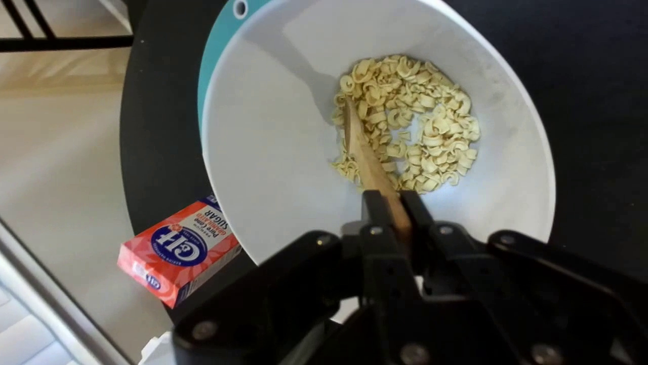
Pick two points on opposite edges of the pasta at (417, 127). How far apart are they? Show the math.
Physical size ≈ 16.4 cm
Endpoints: (356, 63), (464, 176)
Apparent size = √((464 − 356)² + (176 − 63)²) = 156 px
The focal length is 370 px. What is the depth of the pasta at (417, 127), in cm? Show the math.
Distance from the camera = focal length × physical size ÷ apparent size = 370 × 16.4 ÷ 156 = 38.9 cm
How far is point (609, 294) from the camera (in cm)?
9.5
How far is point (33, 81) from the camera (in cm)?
106.1
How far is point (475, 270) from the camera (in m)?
0.099
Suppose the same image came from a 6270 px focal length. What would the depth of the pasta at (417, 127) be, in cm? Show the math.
Distance from the camera = focal length × physical size ÷ apparent size = 6270 × 16.4 ÷ 156 = 659.2 cm
